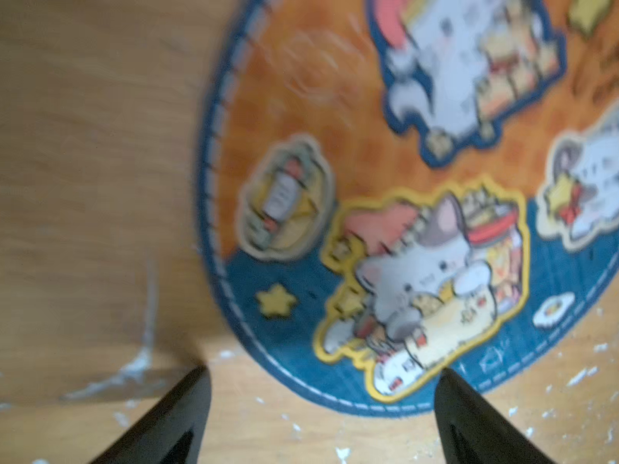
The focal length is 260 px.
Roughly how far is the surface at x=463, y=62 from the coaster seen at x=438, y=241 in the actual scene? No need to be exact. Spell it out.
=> five centimetres
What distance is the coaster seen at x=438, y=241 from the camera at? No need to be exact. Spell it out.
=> ten centimetres
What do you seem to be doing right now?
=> Reaching for a flat round mat
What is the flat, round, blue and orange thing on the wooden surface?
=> A coaster or small mat
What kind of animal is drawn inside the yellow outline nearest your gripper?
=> A cartoon cat
